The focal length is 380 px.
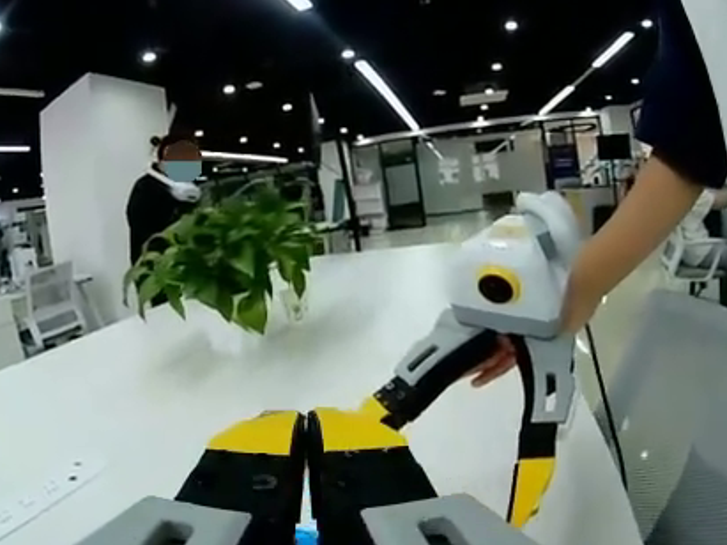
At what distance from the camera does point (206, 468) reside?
7.0 centimetres

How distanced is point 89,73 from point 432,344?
3.674 meters

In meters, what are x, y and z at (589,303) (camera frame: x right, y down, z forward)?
(0.171, 0.026, 0.243)

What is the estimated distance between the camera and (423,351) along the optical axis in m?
0.253

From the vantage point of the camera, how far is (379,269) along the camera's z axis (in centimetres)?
139.5

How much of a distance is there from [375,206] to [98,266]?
397.5cm

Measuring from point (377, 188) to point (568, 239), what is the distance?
215.74 inches

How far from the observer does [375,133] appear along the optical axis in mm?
5420

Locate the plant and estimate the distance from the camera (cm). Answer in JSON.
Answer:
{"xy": [229, 257], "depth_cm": 59.7}

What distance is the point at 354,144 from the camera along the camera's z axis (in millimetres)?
5233

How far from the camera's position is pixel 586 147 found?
5199 millimetres

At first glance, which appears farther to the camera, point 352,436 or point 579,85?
point 579,85

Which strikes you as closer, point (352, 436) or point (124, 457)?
point (352, 436)

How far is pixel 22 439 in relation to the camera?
0.344 meters

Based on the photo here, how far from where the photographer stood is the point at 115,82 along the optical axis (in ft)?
8.452

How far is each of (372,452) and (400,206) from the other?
18.546 feet

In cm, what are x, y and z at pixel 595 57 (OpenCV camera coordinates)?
(347.1, -287.4, 391.2)

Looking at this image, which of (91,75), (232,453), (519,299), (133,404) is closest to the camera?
(232,453)
